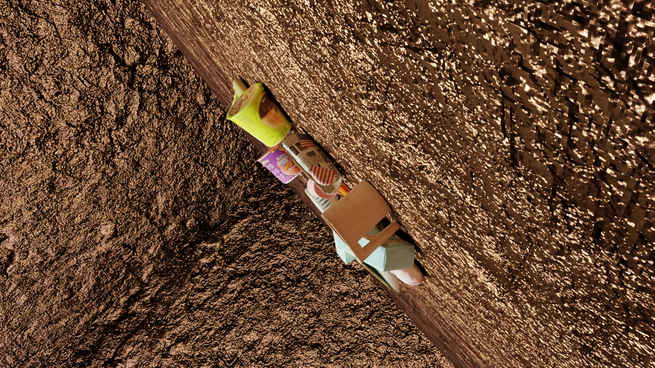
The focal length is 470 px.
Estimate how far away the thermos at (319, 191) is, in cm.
124.1
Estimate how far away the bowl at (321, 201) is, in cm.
142.3
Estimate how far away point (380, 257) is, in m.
0.949
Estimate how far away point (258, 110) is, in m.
1.044
